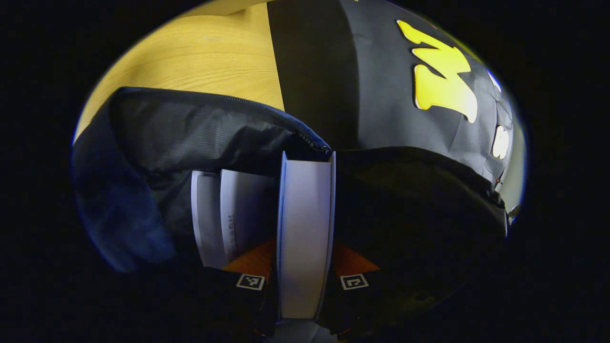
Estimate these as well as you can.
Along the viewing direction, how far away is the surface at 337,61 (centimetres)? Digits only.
21.5
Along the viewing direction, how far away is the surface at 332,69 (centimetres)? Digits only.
23.0
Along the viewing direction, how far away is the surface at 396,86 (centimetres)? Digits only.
23.5
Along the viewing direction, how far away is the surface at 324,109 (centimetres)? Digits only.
30.7
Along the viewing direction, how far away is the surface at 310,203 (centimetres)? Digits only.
10.6
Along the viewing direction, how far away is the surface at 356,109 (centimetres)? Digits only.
29.6
